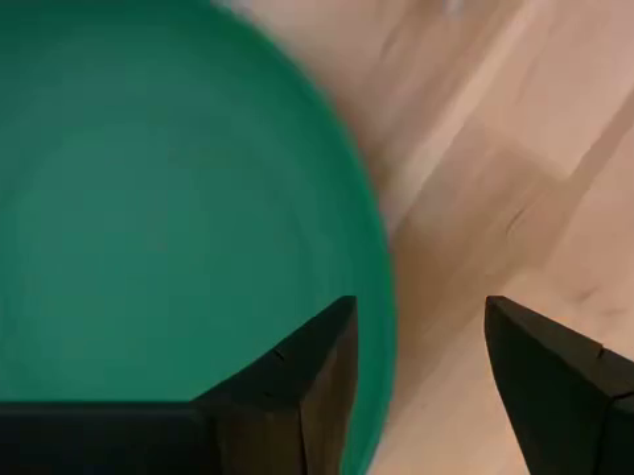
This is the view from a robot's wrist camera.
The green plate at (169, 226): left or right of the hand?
Left, no doubt.
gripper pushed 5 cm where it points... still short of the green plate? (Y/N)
Y
